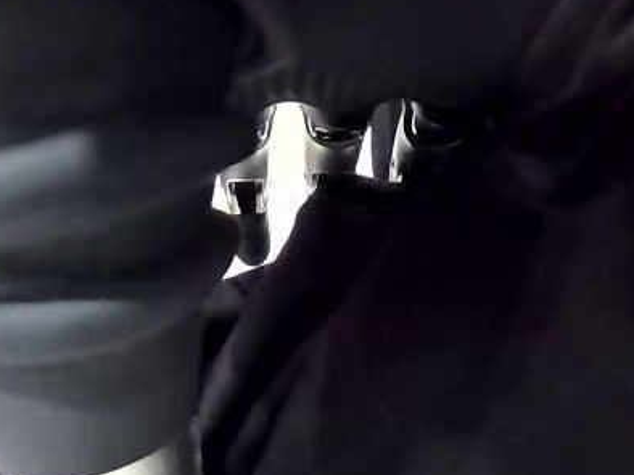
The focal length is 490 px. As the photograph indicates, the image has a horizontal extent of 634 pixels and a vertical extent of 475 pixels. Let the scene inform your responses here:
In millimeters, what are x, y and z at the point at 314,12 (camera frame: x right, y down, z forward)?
(0, -26, 63)

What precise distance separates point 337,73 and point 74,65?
0.179 feet

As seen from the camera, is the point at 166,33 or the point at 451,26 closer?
the point at 166,33

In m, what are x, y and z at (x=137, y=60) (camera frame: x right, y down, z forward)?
(-0.016, -0.016, 0.047)

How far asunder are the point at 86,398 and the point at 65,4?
0.039 meters

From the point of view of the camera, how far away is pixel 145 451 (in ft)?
0.191

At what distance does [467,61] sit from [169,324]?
0.245 ft

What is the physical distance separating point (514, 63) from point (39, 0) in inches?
3.54

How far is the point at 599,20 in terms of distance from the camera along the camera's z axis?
0.108 metres

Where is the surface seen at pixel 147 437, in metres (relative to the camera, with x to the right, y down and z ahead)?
(-0.022, 0.025, 0.058)

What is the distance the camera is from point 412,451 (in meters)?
0.104

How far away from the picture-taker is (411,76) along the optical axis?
9.6cm

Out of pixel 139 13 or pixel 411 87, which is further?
pixel 411 87

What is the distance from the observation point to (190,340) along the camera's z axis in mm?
61

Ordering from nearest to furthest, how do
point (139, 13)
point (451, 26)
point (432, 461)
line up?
point (139, 13), point (451, 26), point (432, 461)

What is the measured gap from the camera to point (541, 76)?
0.111 m

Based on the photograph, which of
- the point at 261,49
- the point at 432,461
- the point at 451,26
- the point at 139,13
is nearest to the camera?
the point at 139,13

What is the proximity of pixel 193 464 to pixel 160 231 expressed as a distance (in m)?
0.033

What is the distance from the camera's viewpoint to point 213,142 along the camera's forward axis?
0.070 m

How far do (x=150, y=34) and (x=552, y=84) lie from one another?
0.098 meters

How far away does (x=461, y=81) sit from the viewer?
0.334 feet

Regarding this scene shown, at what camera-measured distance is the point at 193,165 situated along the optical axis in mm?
67

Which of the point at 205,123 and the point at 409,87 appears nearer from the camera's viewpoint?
the point at 205,123
